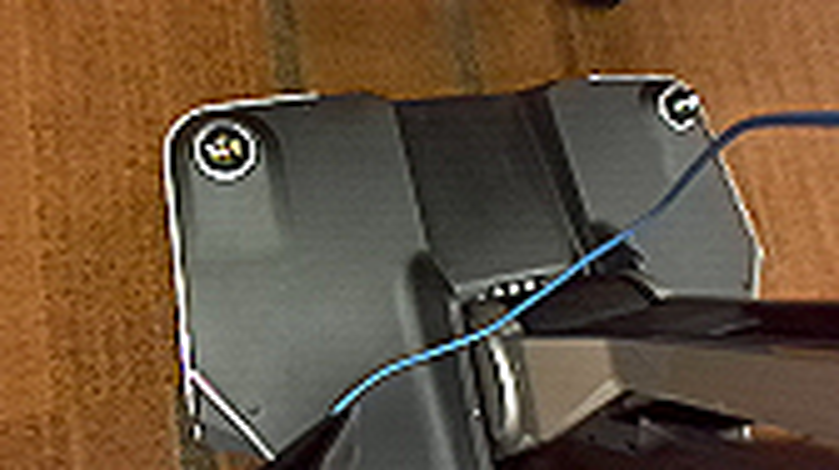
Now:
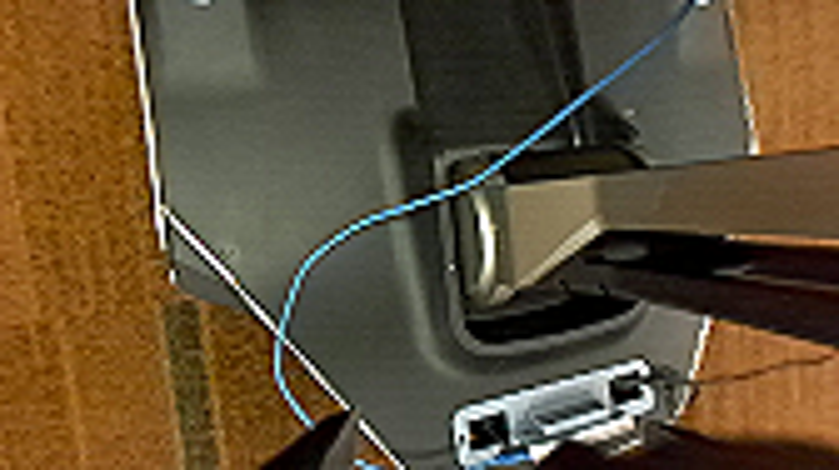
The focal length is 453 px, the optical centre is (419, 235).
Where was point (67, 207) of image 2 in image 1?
[87, 295]
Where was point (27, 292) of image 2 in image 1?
[42, 382]
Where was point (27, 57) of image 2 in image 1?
[63, 160]
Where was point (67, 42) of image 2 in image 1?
[99, 145]
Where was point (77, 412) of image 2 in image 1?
out of view
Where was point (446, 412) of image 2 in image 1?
out of view
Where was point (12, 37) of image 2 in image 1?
[51, 144]
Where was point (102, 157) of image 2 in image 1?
[123, 245]
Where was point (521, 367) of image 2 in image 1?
hidden
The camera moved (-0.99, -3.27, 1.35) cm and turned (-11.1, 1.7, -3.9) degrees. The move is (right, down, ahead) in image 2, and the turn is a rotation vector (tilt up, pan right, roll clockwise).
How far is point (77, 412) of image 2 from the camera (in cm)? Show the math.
Match in image 1: out of view, so can't triangulate
Estimated depth: about 61.4 cm
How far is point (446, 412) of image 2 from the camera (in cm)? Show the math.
Match in image 1: out of view, so can't triangulate
Estimated depth: about 41.8 cm
